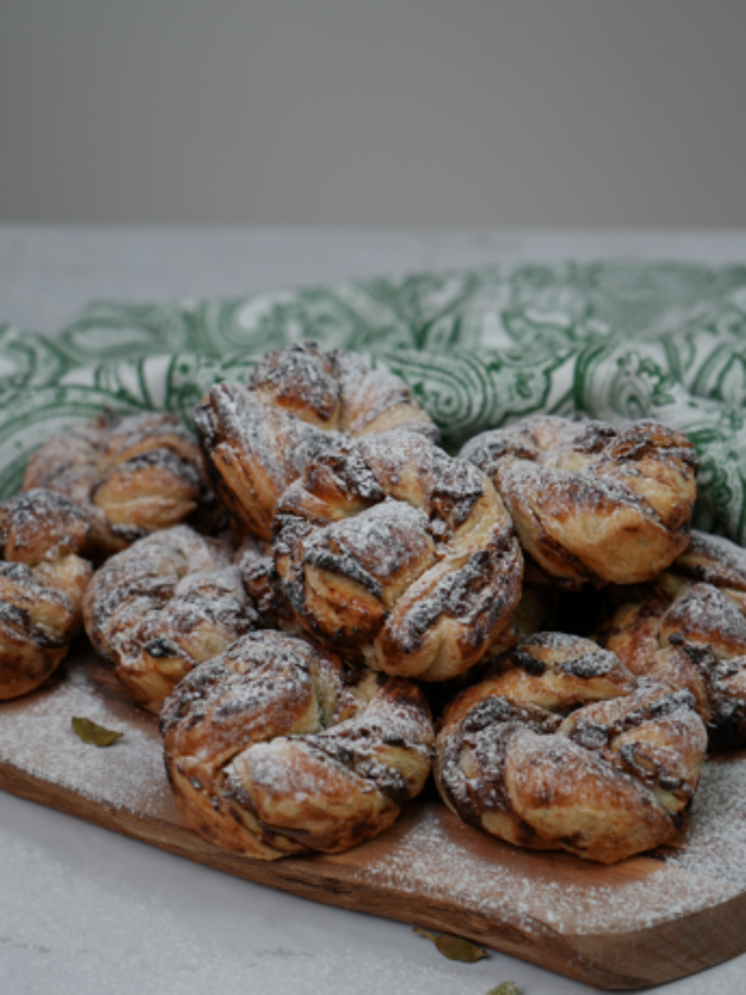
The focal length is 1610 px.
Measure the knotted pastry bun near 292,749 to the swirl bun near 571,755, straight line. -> 9.2 centimetres.
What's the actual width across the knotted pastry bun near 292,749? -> 8.8 centimetres.
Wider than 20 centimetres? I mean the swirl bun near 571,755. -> No.
